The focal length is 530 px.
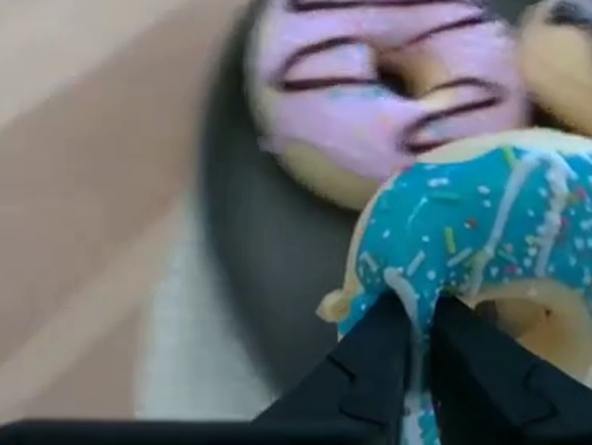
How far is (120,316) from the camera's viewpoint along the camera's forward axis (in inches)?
5.57

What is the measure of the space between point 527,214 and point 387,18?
0.080m

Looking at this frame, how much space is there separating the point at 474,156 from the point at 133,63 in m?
0.113

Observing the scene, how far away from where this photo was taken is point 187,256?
148 millimetres

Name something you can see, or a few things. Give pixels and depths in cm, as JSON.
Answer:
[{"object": "blue donut", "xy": [563, 276], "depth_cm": 9.9}]

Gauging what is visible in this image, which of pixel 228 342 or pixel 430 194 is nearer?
pixel 430 194

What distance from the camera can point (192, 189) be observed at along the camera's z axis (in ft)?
0.513

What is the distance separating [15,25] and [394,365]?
0.501 ft

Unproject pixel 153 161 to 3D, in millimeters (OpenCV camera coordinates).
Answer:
(-40, -17, 158)

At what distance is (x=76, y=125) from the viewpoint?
158mm

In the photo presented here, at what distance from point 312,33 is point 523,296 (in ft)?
0.290

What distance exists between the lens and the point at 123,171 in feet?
0.510

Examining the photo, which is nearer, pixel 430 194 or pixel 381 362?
pixel 381 362

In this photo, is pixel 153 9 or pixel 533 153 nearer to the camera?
pixel 533 153

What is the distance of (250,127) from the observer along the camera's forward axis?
0.495ft

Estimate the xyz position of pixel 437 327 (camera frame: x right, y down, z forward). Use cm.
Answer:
(2.4, 1.8, 8.8)

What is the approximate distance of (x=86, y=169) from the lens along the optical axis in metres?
0.154

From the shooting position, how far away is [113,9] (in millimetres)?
173
